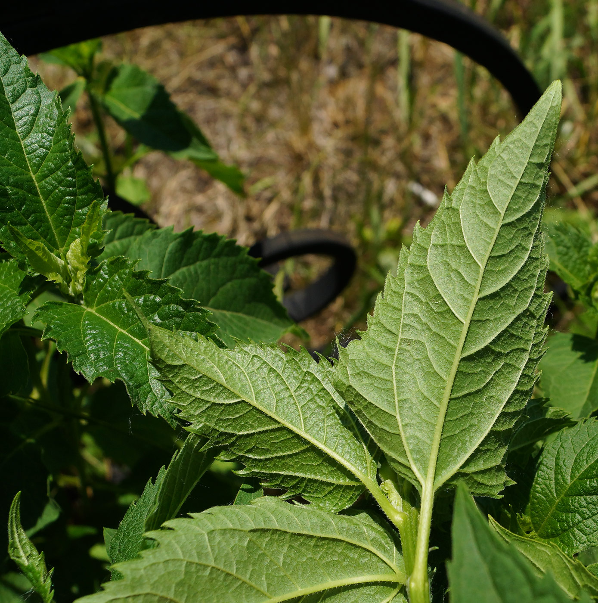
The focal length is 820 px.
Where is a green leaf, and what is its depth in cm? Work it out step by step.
Position in the image: (462, 323)
Edges: (411, 480), (556, 82)
Span in the image = sqrt((556 - 411)^2 + (480 - 82)^2) = 424 px
Actual span ≈ 10.7 cm
Depth = focal length * actual span / span in the image = 820 * 10.7 / 424 = 20.7 cm
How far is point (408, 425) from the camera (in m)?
0.210
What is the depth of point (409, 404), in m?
0.210
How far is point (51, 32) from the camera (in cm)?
26.6
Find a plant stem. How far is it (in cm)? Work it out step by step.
Position in the image: (103, 141)
Edges: (90, 90), (114, 191)
Span in the image = sqrt((114 - 90)^2 + (191 - 90)^2) = 104 px
Actual span ≈ 4.4 cm
Depth = focal length * actual span / span in the image = 820 * 4.4 / 104 = 34.7 cm
